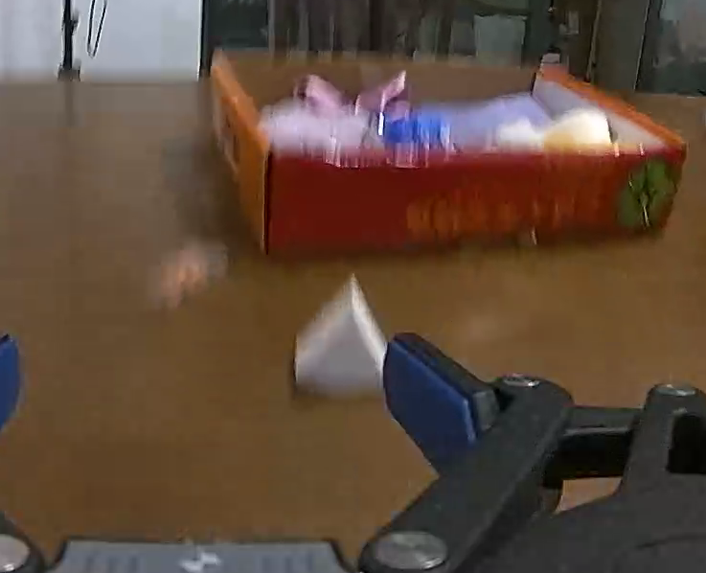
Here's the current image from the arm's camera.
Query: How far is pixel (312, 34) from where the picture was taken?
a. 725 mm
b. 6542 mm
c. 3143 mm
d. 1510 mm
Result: d
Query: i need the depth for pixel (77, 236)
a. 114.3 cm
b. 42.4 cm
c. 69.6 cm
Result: b
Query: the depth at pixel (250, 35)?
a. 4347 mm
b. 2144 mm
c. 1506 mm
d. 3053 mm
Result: b
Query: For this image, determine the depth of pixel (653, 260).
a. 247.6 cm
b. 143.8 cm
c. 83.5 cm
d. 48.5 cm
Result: d
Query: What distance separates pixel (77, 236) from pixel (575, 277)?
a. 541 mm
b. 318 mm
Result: b
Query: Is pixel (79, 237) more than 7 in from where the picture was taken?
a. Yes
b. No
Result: a
